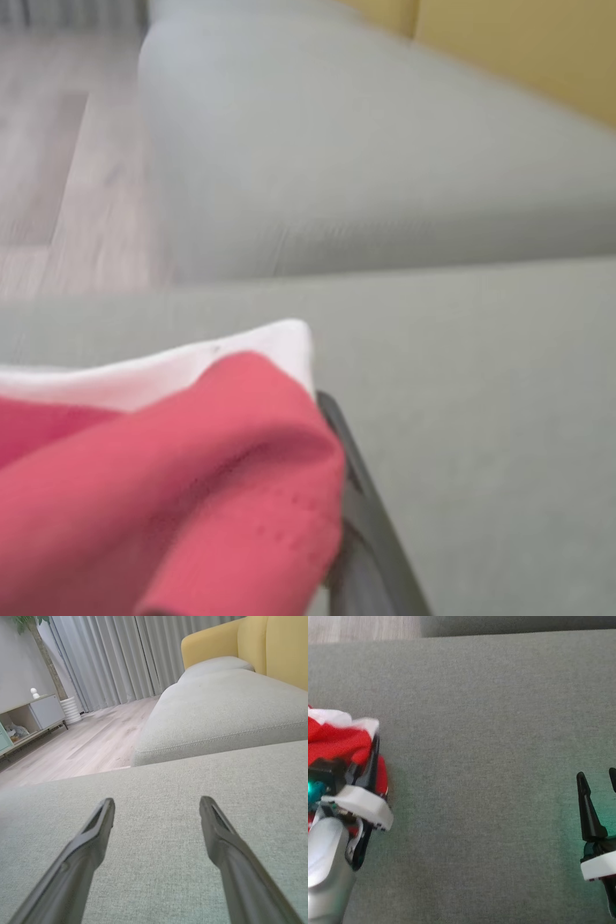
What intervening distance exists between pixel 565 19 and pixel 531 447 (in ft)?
3.136

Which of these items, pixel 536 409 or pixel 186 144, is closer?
pixel 536 409

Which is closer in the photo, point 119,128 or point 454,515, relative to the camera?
point 454,515

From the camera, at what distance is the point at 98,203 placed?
125.0 cm

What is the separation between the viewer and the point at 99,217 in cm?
119.3

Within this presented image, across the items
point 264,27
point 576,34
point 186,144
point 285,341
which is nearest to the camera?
point 285,341

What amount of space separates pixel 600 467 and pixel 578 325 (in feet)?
0.353

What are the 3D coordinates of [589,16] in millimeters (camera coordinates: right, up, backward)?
(425, 438, -899)

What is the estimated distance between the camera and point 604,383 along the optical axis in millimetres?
251

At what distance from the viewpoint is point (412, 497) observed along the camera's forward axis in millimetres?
188

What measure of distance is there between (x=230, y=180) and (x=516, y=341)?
372 mm

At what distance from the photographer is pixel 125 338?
266mm

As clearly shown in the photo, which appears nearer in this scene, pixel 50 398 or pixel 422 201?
pixel 50 398

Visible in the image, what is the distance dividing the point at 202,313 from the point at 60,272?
0.810 metres

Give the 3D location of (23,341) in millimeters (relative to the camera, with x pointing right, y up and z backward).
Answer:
(-134, -16, -260)

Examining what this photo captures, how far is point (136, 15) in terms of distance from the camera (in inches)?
121.93

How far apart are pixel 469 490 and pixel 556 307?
0.160 m

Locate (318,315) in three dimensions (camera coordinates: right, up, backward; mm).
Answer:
(5, -4, -291)

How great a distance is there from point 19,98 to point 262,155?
1.665m

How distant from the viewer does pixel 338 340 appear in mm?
271

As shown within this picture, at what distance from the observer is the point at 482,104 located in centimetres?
75.8

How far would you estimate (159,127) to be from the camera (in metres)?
0.939

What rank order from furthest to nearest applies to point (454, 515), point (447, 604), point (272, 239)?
point (272, 239) → point (454, 515) → point (447, 604)
